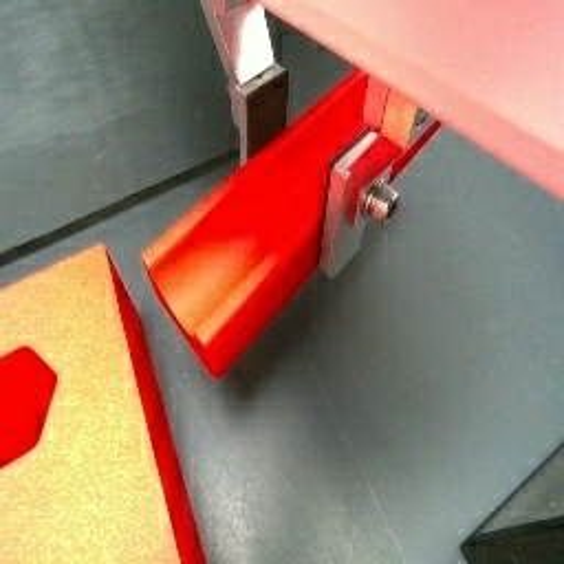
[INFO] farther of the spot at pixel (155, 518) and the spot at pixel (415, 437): The spot at pixel (415, 437)
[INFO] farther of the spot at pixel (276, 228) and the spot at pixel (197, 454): The spot at pixel (197, 454)
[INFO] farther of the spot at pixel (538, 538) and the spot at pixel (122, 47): The spot at pixel (122, 47)
